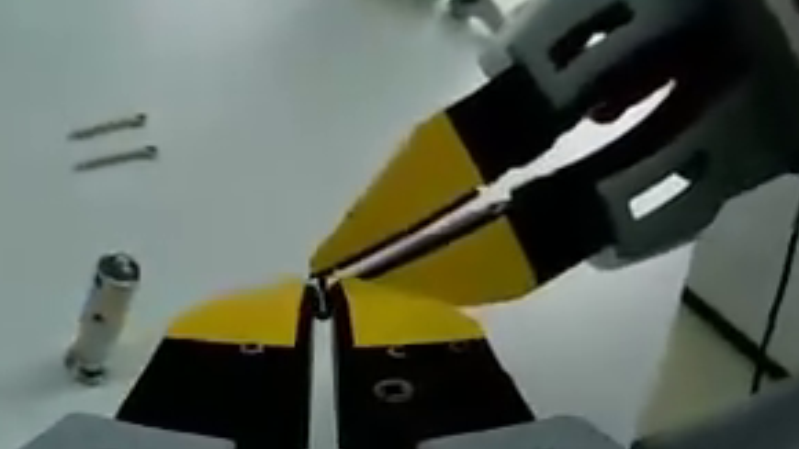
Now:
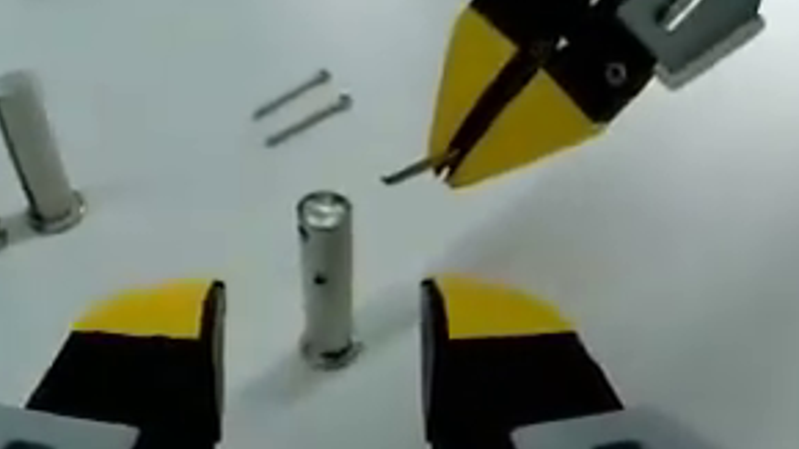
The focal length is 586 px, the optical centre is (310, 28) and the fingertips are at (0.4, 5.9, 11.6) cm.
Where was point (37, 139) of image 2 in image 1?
out of view
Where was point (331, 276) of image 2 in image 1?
[108, 319]
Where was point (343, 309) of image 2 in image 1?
[108, 343]
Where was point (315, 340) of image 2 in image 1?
[79, 358]
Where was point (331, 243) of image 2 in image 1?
[118, 297]
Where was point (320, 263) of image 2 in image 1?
[103, 307]
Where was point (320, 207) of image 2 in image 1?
[120, 269]
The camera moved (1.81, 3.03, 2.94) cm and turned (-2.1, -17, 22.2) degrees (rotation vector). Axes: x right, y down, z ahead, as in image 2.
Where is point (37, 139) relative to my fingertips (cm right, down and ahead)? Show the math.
Same point in image 1: out of view, so can't triangulate
Depth by eye: about 19.8 cm
Right of the camera: about -10.1 cm
Down from the camera: about 4.1 cm
From the fingertips = (right, down, depth) - fingertips = (-10.1, 4.1, 19.8) - (0.4, 5.9, 11.6) = (-10.5, -1.8, 8.2) cm
Would closing now pinch that exact spot? no
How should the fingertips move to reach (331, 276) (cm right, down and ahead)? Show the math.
Same point in image 1: (108, 319)
Lens distortion: too large to triangulate
Depth by eye: about 13.9 cm
Right of the camera: about 0.5 cm
Down from the camera: about 6.3 cm
From the fingertips = (right, down, depth) - fingertips = (0.5, 6.3, 13.9) - (0.4, 5.9, 11.6) = (0.1, 0.4, 2.3) cm
Would closing now pinch that exact spot? no
